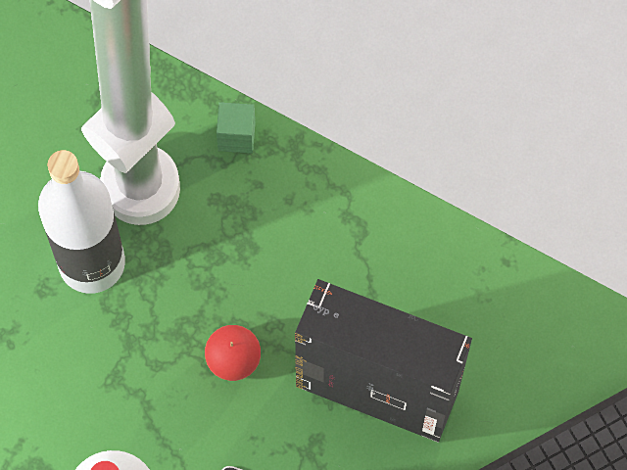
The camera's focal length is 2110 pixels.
From this vantage point, how far off is point x=298, y=132 in metres? Answer in JSON.
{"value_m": 2.4}
I want to know how far the box at x=379, y=359 is from the camera. In metres, please. Answer in JSON.
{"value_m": 2.1}
How far into the scene is the block at x=235, y=127, counting from the camera in metres? Answer in JSON.
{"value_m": 2.4}
Quick check: how far is the box at x=379, y=359 from the bottle at x=80, y=226 in metres? Answer in JSON.
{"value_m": 0.3}
how about the bottle at x=80, y=226, is it farther than 4 m from the camera
Answer in JSON.
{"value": false}
Find which of point x=432, y=415 and point x=624, y=103 lies farther from the camera. Answer in JSON.
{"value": "point x=624, y=103"}
What's the z-distance of point x=57, y=101 from the camera in metres? Answer in JSON.
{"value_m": 2.5}
